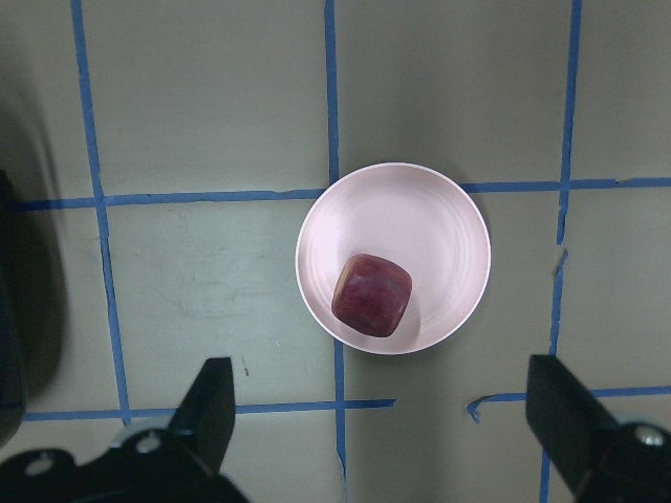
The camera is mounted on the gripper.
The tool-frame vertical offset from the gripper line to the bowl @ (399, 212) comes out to 4 millimeters up.
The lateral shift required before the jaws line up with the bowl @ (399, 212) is 38 millimeters to the right.
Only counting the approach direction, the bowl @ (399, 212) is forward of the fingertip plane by 357 millimeters.
